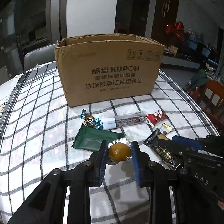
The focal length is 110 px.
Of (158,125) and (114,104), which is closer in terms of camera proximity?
(158,125)

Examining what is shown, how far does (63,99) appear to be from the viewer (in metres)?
0.279

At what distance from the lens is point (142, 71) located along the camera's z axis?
9.04 inches

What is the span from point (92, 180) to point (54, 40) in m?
1.660

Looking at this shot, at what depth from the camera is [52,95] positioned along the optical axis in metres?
0.292

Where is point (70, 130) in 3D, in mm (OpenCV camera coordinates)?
(-90, 39, 212)

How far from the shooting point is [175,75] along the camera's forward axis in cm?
205.3

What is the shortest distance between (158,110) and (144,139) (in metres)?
0.097

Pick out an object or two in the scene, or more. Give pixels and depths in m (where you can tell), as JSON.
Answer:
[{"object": "orange wooden chair", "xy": [218, 100]}, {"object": "open cardboard box", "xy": [108, 72], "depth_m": 0.211}, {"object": "checked tablecloth", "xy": [34, 131], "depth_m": 0.205}, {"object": "orange jelly cup", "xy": [119, 152], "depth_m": 0.114}]

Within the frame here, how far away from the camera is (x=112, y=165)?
0.542 ft

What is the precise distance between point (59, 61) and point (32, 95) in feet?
0.775

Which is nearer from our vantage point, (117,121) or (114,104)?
(117,121)

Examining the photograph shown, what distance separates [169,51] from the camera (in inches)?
75.22

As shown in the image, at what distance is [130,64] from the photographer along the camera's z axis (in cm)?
20.7

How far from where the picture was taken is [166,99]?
0.290 m

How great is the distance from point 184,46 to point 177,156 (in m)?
3.298

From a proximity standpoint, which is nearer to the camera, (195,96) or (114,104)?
(114,104)

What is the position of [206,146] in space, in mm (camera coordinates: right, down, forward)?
(154, 55, 114)
